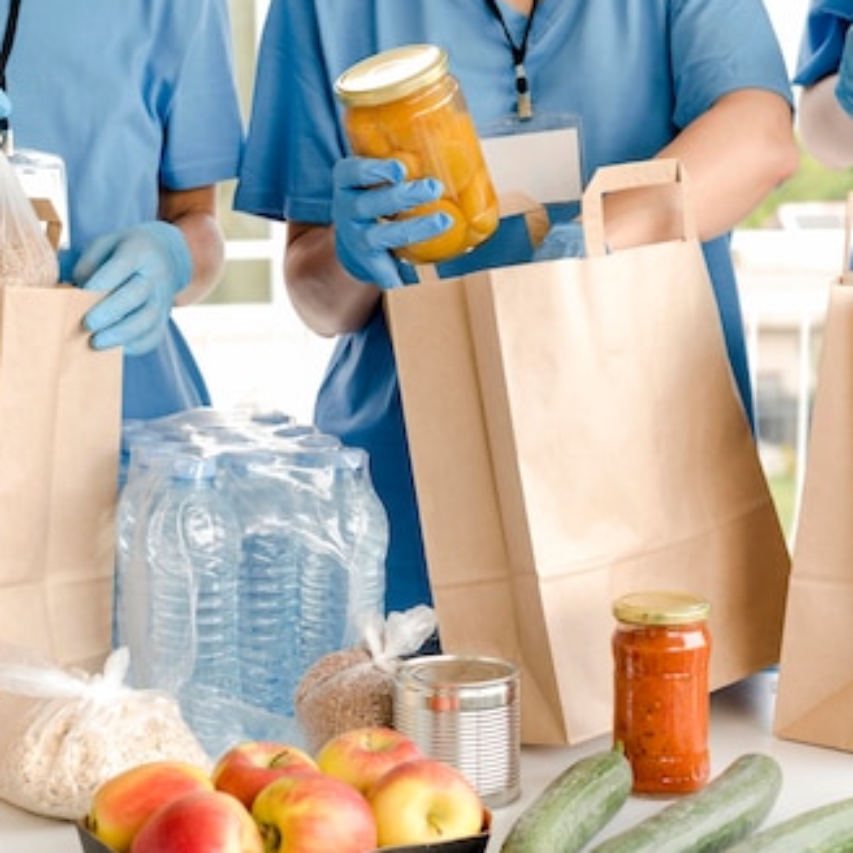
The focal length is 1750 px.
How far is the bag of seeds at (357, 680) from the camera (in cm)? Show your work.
Endpoints: (301, 735), (436, 626)
True size ≈ 13.4 cm
Size in pixels = sqrt((436 - 301)^2 + (735 - 626)^2) = 174 px
Distance from the camera = focal length * true size / size in pixels = 1750 * 13.4 / 174 = 134.8 cm
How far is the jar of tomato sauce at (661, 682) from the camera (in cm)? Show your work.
Endpoints: (661, 591), (661, 797)
True size ≈ 15.3 cm
Size in pixels = 797 - 591 = 206 px
Distance from the camera = focal length * true size / size in pixels = 1750 * 15.3 / 206 = 130.0 cm
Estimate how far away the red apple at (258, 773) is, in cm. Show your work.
Endpoints: (219, 790), (297, 748)
True size ≈ 5.8 cm
Size in pixels = sqrt((297 - 219)^2 + (790 - 748)^2) = 89 px
Distance from the camera = focal length * true size / size in pixels = 1750 * 5.8 / 89 = 114.0 cm
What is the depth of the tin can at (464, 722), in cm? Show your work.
Endpoints: (491, 657), (491, 809)
True size ≈ 11.0 cm
Size in pixels = 809 - 657 = 152 px
Distance from the camera = focal length * true size / size in pixels = 1750 * 11.0 / 152 = 126.6 cm
